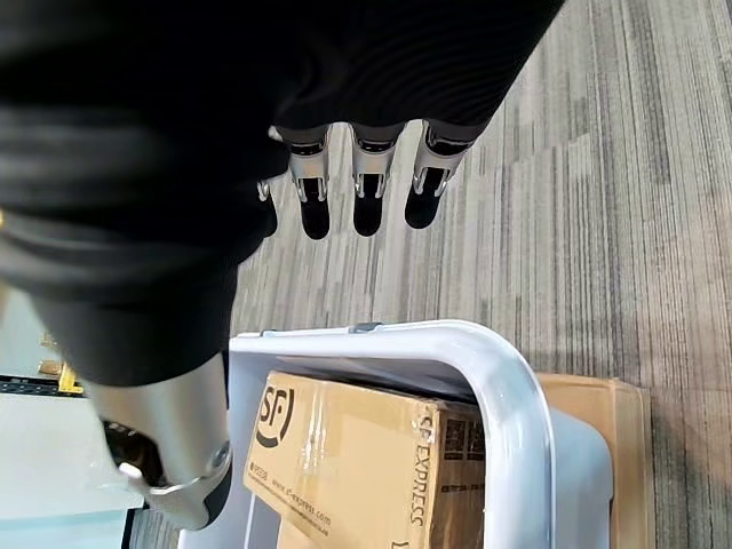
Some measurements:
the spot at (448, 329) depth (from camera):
0.170 m
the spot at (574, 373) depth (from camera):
0.500 m
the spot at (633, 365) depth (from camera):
0.454 m
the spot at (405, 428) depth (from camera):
0.207 m
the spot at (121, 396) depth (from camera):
0.063 m
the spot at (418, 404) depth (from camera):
0.203 m
